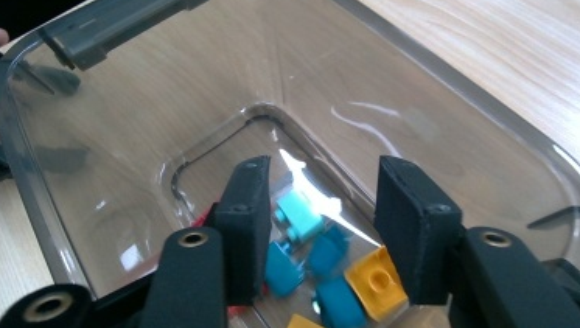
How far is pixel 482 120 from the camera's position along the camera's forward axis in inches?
5.05

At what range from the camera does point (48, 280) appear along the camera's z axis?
0.25m

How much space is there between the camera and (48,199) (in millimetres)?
128

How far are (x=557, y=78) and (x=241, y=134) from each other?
271 millimetres

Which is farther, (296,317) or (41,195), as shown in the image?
(296,317)

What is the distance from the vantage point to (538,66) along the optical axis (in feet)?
0.94

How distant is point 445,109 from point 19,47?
8.22 inches

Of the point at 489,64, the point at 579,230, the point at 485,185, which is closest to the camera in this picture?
the point at 579,230

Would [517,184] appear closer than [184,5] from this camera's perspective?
Yes

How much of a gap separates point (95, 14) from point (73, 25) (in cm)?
1.3

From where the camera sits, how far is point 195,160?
0.28 meters

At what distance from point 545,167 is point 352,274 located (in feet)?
0.40

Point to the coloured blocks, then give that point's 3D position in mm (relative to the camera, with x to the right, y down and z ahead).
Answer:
[328,252], at (26, 59, 225)

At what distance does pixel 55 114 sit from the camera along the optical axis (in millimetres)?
188

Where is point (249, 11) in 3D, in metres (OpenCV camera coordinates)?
(-0.027, -0.103, 0.228)

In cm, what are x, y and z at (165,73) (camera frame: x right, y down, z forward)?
(-9.3, -6.8, 25.4)

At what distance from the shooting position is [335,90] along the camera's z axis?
0.23 meters

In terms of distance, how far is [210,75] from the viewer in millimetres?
277
